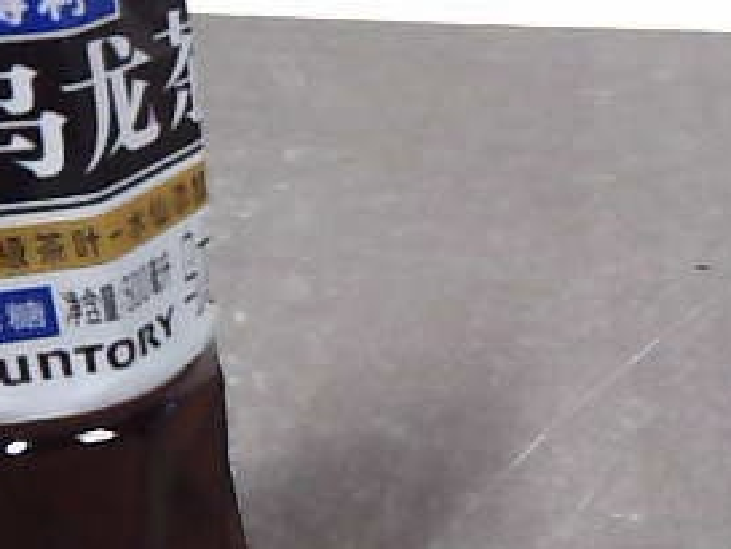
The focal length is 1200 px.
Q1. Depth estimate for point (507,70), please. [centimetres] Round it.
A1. Its depth is about 64 cm.

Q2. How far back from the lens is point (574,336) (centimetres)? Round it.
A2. Around 40 cm.

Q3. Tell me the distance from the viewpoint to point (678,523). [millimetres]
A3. I'd say 316 mm.

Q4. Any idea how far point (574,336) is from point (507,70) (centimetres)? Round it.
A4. Around 27 cm, point to point.

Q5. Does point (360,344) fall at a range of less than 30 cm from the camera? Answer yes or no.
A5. no

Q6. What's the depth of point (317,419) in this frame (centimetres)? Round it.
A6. Approximately 36 cm.

